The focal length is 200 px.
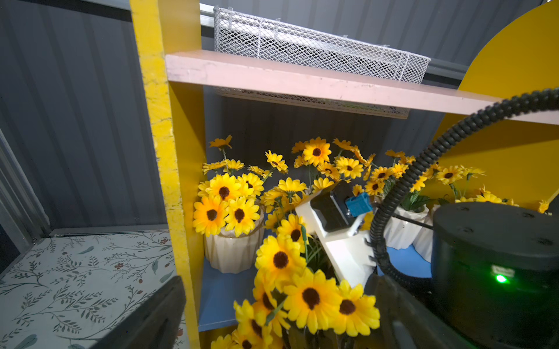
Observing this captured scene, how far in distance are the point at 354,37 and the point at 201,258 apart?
50.1cm

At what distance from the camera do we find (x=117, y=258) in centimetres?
43.4

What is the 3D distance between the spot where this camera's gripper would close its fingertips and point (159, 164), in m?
0.10

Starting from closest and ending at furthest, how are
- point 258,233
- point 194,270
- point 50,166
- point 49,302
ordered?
point 194,270 < point 258,233 < point 49,302 < point 50,166

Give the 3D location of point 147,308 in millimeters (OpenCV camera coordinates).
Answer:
(-49, 46, 72)

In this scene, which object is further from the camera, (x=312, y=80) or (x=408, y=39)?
(x=408, y=39)

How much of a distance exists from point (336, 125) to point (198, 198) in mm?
414

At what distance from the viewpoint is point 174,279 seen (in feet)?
0.29

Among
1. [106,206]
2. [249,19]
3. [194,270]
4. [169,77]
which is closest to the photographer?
[169,77]

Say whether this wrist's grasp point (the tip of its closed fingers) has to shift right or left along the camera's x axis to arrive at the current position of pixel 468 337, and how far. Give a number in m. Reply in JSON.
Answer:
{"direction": "right", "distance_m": 0.105}

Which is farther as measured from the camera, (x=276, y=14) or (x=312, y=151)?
(x=276, y=14)

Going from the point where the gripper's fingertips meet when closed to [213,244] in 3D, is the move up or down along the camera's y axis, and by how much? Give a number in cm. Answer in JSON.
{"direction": "down", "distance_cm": 3.9}

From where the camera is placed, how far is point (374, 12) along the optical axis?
16.35 inches

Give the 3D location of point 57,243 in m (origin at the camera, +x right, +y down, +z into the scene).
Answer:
(-0.502, 0.147, 0.441)

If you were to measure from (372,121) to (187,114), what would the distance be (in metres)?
0.51

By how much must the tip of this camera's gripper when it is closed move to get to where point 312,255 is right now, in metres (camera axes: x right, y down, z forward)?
(0.024, 0.006, 0.051)

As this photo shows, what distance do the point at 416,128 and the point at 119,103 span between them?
764 mm

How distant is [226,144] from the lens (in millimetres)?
293

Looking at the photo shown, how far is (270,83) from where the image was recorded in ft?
0.40

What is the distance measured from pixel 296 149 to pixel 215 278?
21.6cm

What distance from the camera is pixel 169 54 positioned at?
0.10 m

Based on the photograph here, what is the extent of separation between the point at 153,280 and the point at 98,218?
0.845ft

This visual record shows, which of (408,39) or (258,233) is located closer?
(258,233)

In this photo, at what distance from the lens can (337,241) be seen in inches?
5.67

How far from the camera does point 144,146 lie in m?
0.45

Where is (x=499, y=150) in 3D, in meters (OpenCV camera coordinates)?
(0.379, -0.038, 0.336)

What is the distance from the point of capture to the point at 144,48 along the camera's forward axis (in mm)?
99
